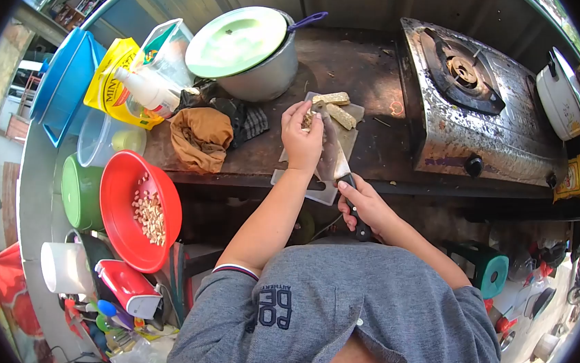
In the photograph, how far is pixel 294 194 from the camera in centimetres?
35.1

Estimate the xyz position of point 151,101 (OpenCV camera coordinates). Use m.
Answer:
(-0.353, -0.203, 0.424)

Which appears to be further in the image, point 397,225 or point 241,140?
point 241,140

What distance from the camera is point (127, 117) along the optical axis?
1.498 feet

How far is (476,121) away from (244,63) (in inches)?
19.00

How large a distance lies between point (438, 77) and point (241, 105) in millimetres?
437

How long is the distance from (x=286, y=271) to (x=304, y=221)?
87.6 cm

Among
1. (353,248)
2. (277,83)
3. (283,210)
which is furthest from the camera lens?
(277,83)

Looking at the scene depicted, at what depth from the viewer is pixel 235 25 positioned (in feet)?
1.276

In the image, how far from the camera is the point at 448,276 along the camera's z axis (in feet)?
0.849

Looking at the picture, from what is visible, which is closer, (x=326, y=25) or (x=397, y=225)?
(x=397, y=225)

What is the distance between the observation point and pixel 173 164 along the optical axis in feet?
1.731

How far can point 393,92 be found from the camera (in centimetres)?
44.3

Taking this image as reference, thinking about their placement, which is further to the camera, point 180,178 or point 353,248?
point 180,178

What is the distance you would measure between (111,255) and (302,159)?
0.923m

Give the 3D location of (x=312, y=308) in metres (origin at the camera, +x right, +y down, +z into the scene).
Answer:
(0.023, 0.134, 0.193)

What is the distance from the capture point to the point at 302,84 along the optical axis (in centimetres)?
48.8

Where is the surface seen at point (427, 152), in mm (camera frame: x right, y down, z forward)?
(253, -54, 327)

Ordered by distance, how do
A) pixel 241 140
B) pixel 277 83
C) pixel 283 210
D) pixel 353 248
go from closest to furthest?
pixel 353 248 < pixel 283 210 < pixel 277 83 < pixel 241 140

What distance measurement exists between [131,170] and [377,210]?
0.679m

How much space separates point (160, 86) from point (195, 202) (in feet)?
3.070

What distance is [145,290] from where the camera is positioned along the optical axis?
0.419 metres

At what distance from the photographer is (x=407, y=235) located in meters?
0.296
